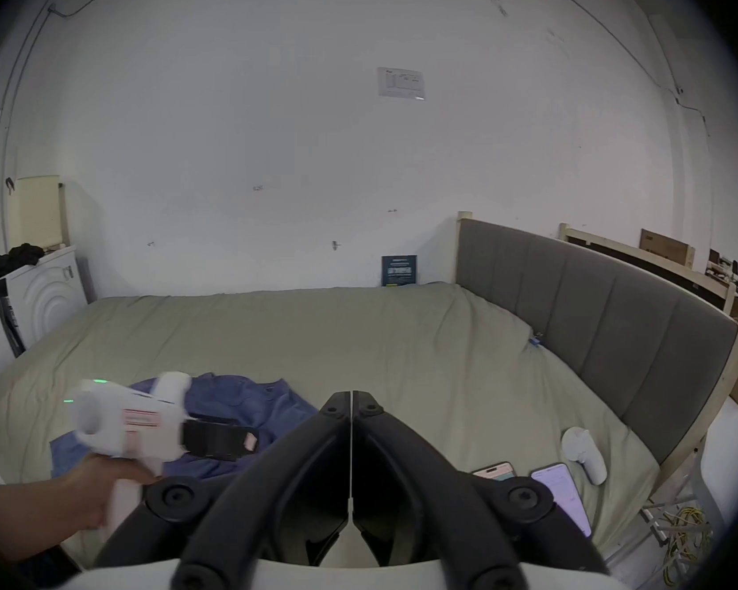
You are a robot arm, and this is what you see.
Work out how much farther the point at <564, 199> lies from the camera than the point at <518, 453> does. Round it.

The camera's distance to the point at <564, 199> is greater than its distance to the point at <518, 453> by 35in.

Work out how much farther the point at <154, 202> lies from the camera than the point at <324, 429> does. Round it.

The camera's distance to the point at <154, 202> is greater than its distance to the point at <324, 429> by 32in.

Depth estimate for the point at <187, 235>, please. Round it.

Measured from the camera, the point at <187, 235> is 39in away.

How far is the point at <386, 293> located from the point at <324, 429>? Round it.

The real-world distance between the point at <386, 293> and the point at <324, 429> is approximately 38in.

Let me know the depth of the point at <131, 235>. Round it.

The point at <131, 235> has a depth from the camera of 36in.

If I'm looking through this camera, how far away is the point at <386, 293>? Round it.

In this image, the depth of the point at <386, 293> is roughly 41in.

Give the 3D distance separating the point at <131, 235> and the point at <154, 202>. Round it.

From the point at <131, 235> to the point at <154, 202> it is 10in.

